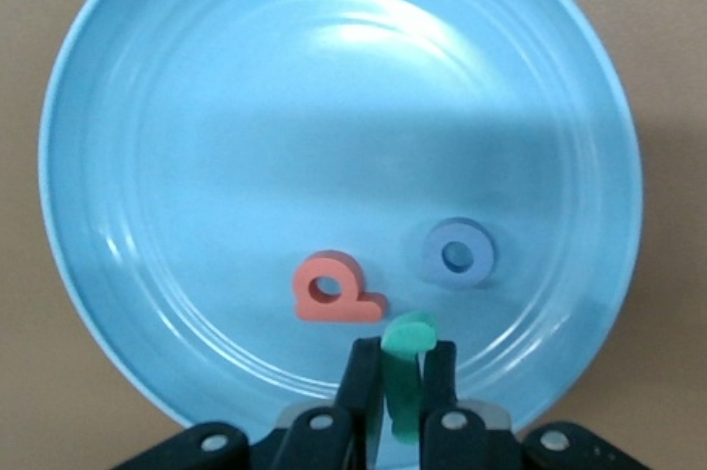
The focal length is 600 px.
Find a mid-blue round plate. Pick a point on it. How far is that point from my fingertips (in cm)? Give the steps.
Where the fingertips would meet: pixel (401, 375), depth ~ 16.4 cm
Mid-blue round plate: pixel (141, 48), depth ~ 20.4 cm
Forward = object depth - fingertip depth = 20.4 - 16.4 = 4.0 cm
Right of the fingertips ~ -9.2 cm
Down from the fingertips ~ -9.7 cm
Total distance = sqrt(forward**2 + right**2 + down**2) = sqrt(4.0**2 + (-9.2)**2 + (-9.7)**2) = 14.0 cm
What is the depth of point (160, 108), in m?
0.212
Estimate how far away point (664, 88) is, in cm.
20.3
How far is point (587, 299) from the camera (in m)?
0.195
